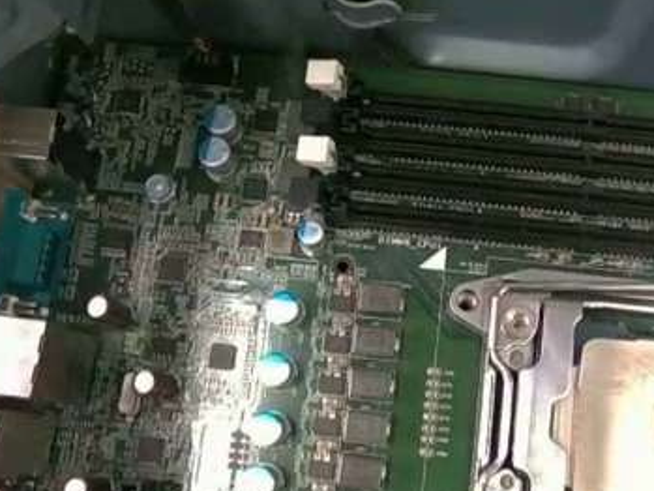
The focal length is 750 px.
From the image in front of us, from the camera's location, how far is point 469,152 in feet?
0.622

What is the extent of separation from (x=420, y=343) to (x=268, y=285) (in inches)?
1.60

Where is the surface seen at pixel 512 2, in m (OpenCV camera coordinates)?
(0.044, -0.058, 0.176)

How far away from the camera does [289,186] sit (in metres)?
0.196

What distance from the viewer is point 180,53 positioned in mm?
210

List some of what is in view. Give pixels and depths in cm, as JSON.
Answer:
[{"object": "board", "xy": [388, 392], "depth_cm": 17.5}, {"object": "cover", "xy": [649, 306], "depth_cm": 17.4}]

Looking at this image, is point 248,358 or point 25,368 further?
point 248,358

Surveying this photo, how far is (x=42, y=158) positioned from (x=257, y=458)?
8.5cm

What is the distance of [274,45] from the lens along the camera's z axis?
20.6 centimetres

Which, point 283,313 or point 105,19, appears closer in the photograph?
point 283,313

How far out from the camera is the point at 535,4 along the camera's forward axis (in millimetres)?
175

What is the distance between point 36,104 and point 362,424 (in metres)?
0.115

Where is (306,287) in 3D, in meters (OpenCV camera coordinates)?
(-0.005, 0.011, 0.189)

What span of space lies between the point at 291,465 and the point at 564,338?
72 mm

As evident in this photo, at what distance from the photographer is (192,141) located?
0.203 meters

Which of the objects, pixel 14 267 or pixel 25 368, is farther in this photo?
pixel 14 267

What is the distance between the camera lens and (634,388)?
166 millimetres

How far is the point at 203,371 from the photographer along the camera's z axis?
18.6cm
